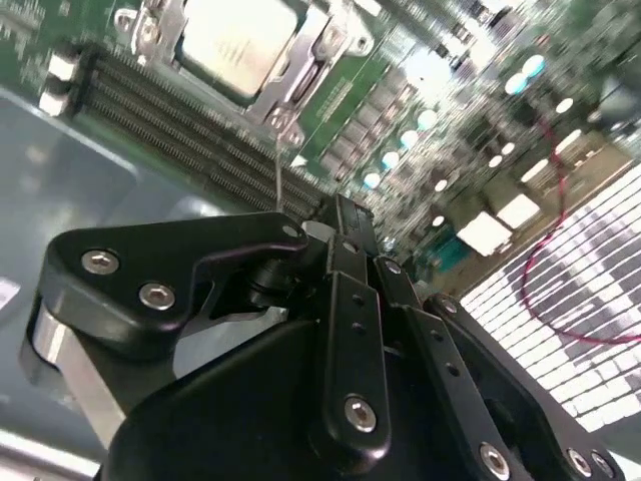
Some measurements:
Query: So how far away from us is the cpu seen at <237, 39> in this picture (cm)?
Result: It's roughly 17.7 cm from the lens.
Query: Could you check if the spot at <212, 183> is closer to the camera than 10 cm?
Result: No
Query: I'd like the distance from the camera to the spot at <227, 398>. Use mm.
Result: That's 64 mm.
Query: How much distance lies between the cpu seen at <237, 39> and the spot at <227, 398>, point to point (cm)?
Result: Approximately 16.2 cm.
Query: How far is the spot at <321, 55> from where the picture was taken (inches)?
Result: Its depth is about 7.1 in.
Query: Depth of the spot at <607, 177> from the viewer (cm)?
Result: Roughly 17.2 cm.
